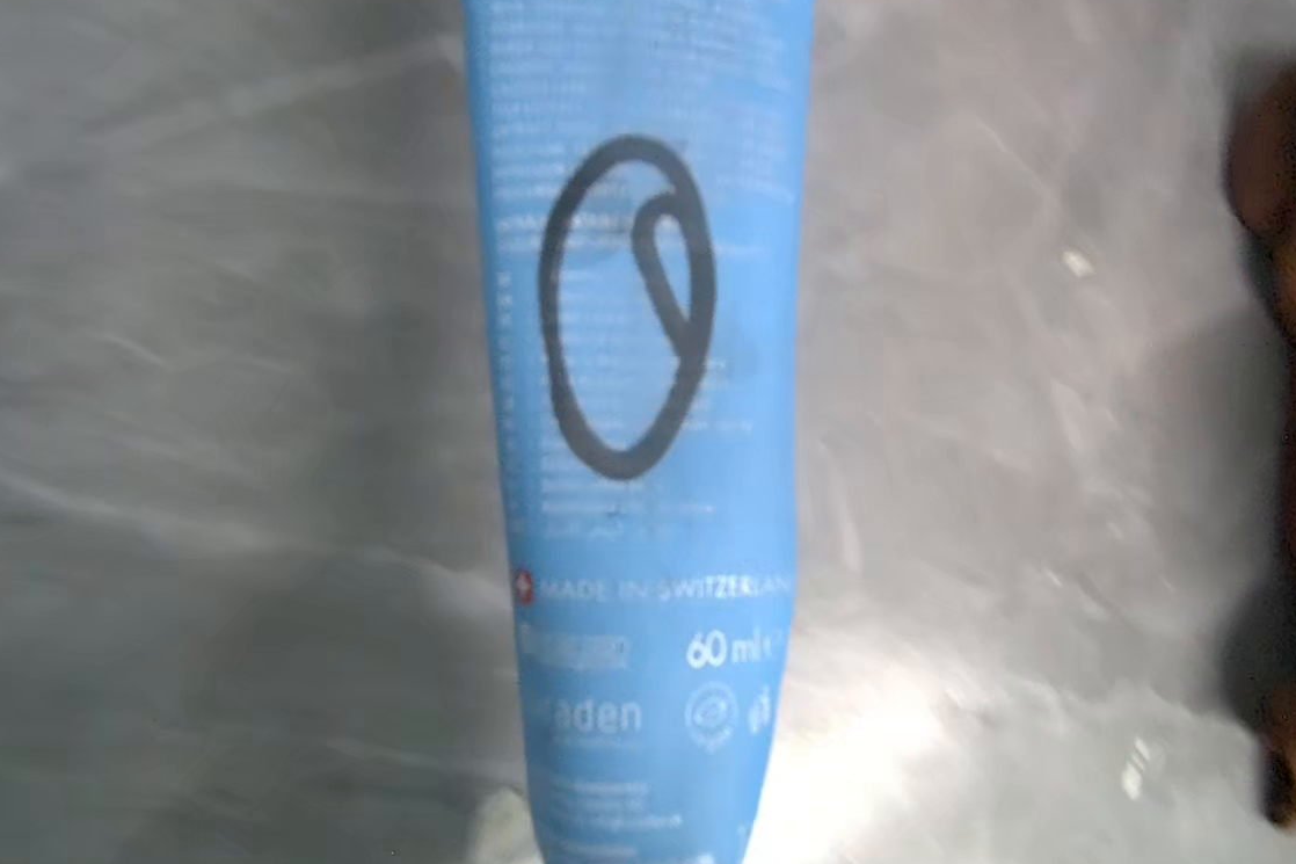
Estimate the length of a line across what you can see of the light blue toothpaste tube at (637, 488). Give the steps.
True size ~ 3.2 cm
Edge pixels: (502, 497), (794, 479)
Apparent size = sqrt((794 - 502)**2 + (497 - 479)**2) = 293 px
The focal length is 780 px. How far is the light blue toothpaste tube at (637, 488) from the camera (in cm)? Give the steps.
Distance = focal length * true size / apparent size = 780 * 3.2 / 293 = 8.5 cm
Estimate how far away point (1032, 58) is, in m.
0.19
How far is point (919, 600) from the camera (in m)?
0.17
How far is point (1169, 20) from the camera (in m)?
0.20
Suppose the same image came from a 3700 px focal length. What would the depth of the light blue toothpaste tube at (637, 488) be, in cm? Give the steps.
Distance = focal length * true size / apparent size = 3700 * 3.2 / 293 = 40.4 cm
